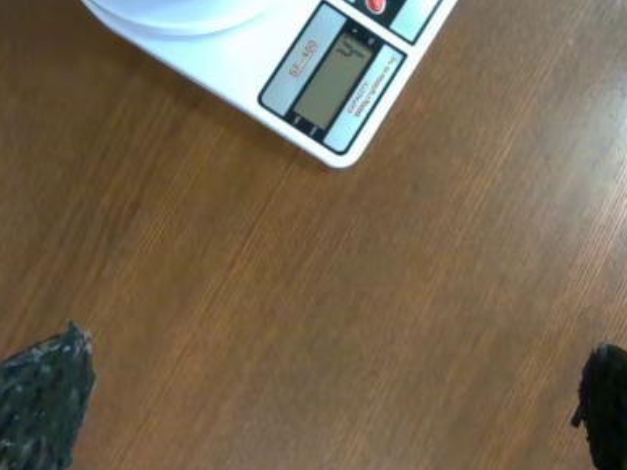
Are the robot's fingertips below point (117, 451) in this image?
No

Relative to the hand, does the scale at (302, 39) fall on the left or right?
Left

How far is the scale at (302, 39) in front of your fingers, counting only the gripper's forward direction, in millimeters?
216 mm

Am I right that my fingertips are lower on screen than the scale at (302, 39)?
Yes

